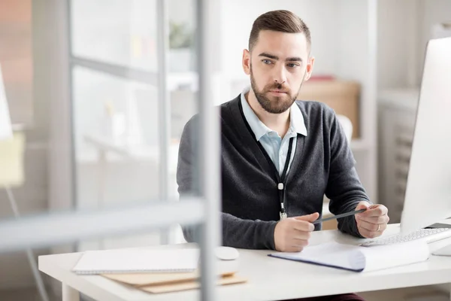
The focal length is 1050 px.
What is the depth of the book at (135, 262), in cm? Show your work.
Edges: (75, 263), (199, 258)
True span ≈ 23.7 cm
Apparent span = √((199 - 75)² + (263 - 258)²) = 124 px
Distance from the camera = focal length × true span / apparent span = 1050 × 23.7 / 124 = 200.7 cm
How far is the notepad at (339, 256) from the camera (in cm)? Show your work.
Edges: (268, 256), (430, 251)
True span ≈ 32.8 cm
Apparent span = √((430 - 268)² + (256 - 251)²) = 162 px
Distance from the camera = focal length × true span / apparent span = 1050 × 32.8 / 162 = 212.6 cm
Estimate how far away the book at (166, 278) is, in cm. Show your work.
Edges: (102, 276), (234, 273)
True span ≈ 24.7 cm
Apparent span = √((234 - 102)² + (276 - 273)²) = 132 px
Distance from the camera = focal length × true span / apparent span = 1050 × 24.7 / 132 = 196.5 cm
